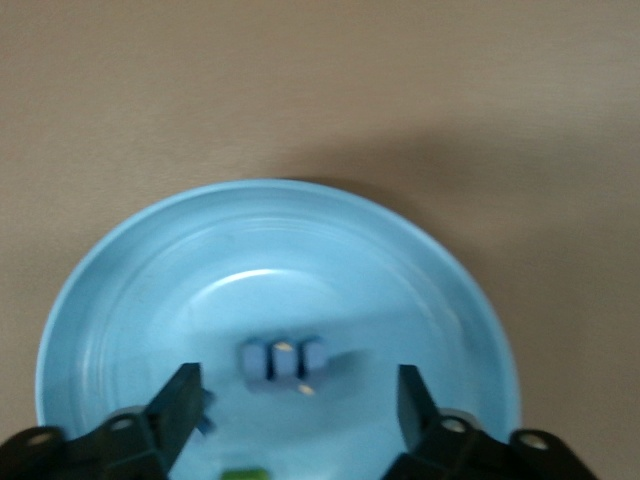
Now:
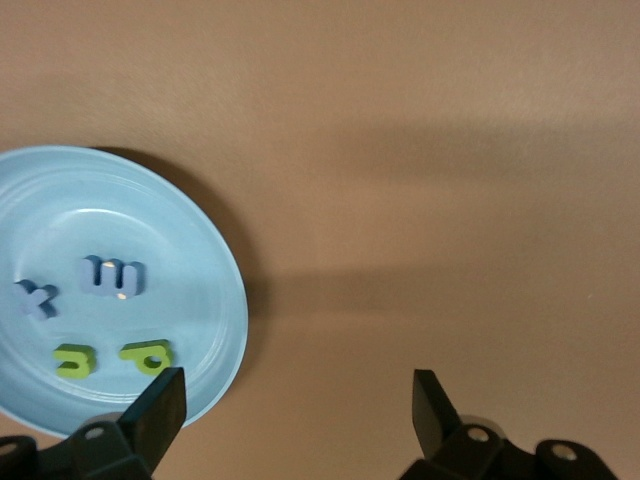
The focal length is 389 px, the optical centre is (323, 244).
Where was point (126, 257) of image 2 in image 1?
[302, 332]
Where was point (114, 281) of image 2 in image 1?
[293, 369]
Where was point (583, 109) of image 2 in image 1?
out of view
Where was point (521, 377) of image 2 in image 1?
out of view
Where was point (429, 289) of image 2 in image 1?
out of view
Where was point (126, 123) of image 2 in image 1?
[280, 141]
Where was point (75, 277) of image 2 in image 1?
[236, 372]
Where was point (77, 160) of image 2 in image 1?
[229, 203]
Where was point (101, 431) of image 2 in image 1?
on the gripper
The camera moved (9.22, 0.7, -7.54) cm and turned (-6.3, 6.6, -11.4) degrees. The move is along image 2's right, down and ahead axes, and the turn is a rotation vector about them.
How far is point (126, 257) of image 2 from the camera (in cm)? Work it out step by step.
Match in image 1: (302, 332)
Lens distortion: small
Corrected for the turn = (302, 332) rotated by (6.3, -6.6, 11.4) degrees = (245, 279)
Shift in x = 245 - 126 = 119 px
Pixels from centre = 245 - 323 = -78 px
Depth = (focal length × move right - pixels from centre × move ahead) / shift = (389 × 9.22 - (-78) × (-7.54)) / 119 = (3586.58 - 588.12) / 119 = 2998.46 / 119 = 25.2 cm
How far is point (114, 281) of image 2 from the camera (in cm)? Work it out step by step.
Match in image 1: (293, 369)
Lens distortion: small
Corrected for the turn = (293, 369) rotated by (6.3, -6.6, 11.4) degrees = (229, 313)
Shift in x = 229 - 114 = 115 px
Pixels from centre = 229 - 323 = -94 px
Depth = (focal length × move right - pixels from centre × move ahead) / shift = (389 × 9.22 - (-94) × (-7.54)) / 115 = (3586.58 - 708.76) / 115 = 2877.82 / 115 = 25.0 cm
